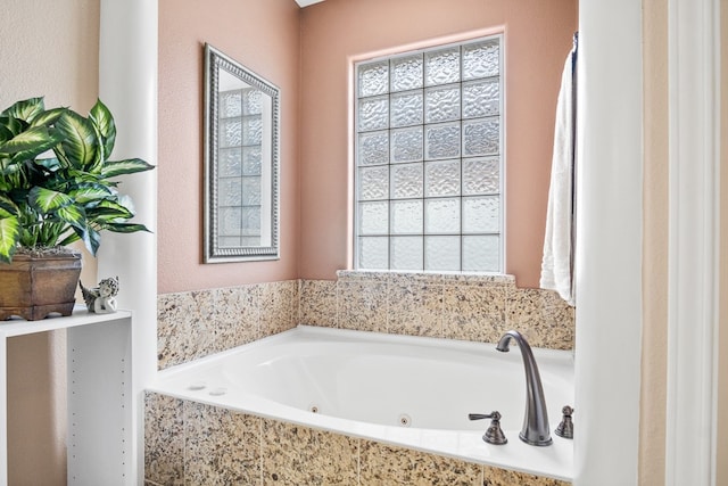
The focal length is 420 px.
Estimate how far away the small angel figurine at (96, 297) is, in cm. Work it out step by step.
Edges: (78, 287), (119, 287)
Actual span ≈ 12.9 cm
Span in the image = 119 − 78 = 41 px
Distance = focal length × actual span ÷ span in the image = 420 × 12.9 ÷ 41 = 132.1 cm
